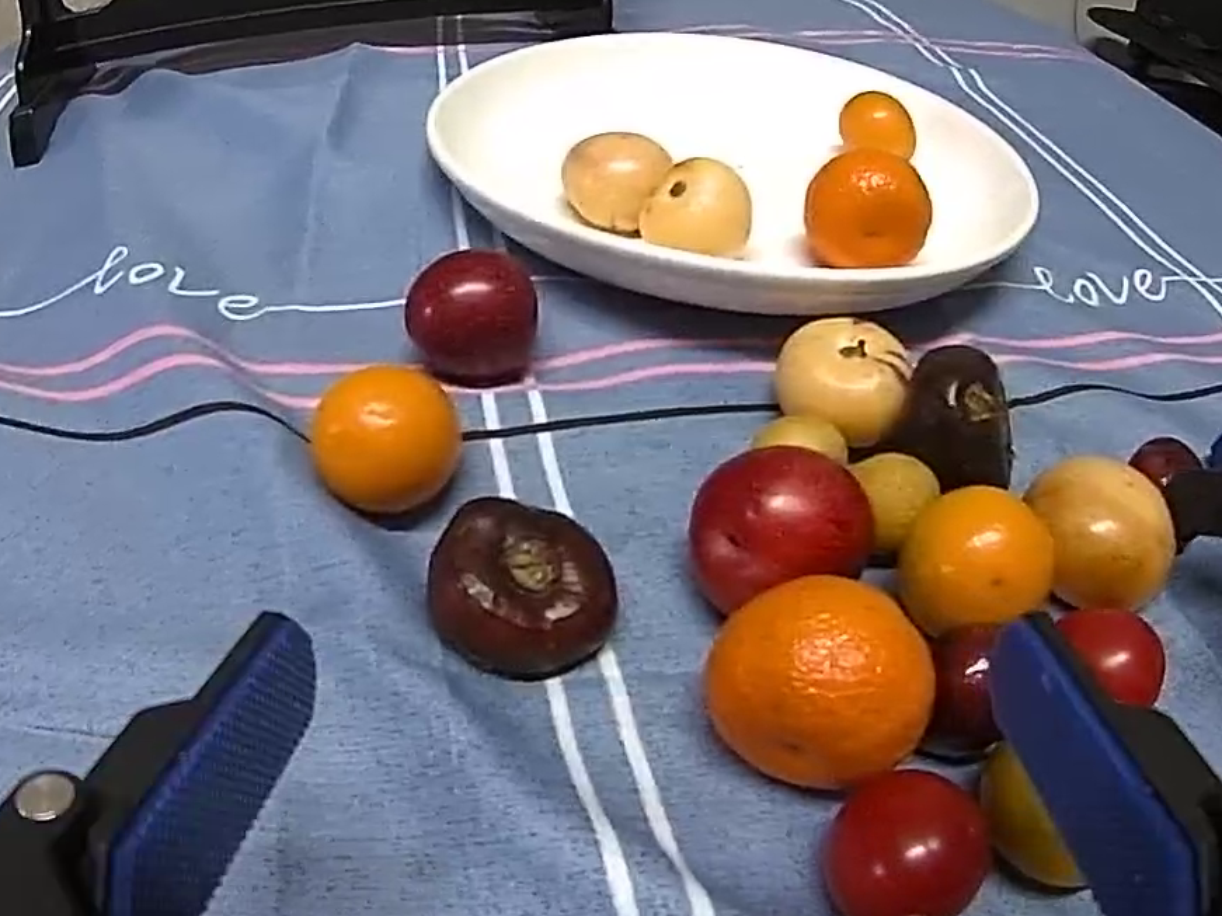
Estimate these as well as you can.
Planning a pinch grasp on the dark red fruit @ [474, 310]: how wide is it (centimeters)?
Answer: approx. 3.9 cm
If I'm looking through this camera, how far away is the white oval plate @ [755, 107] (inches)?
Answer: approx. 16.8 in
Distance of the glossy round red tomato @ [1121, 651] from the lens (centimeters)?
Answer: approx. 16.4 cm
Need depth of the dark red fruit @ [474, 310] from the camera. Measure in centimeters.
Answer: approx. 24.1 cm
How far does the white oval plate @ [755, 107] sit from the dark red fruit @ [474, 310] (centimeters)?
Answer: approx. 24.4 cm
